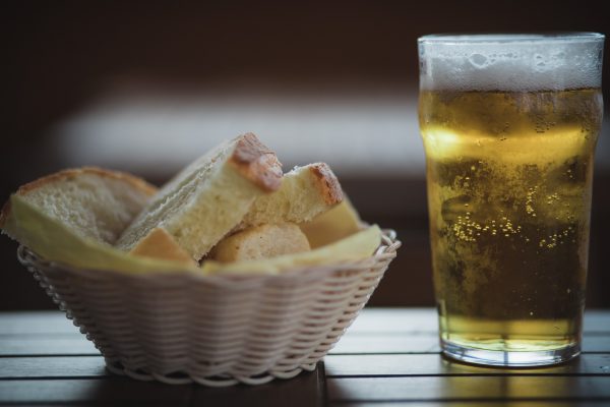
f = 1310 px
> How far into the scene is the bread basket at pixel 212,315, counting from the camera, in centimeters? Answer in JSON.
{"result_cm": 55.2}
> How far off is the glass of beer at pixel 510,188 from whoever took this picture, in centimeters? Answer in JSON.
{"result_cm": 60.6}
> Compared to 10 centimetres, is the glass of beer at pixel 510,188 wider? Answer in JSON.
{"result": false}
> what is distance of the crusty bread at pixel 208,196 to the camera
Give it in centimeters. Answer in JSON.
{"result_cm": 58.6}
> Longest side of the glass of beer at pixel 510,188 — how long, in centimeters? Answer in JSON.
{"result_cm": 15.5}
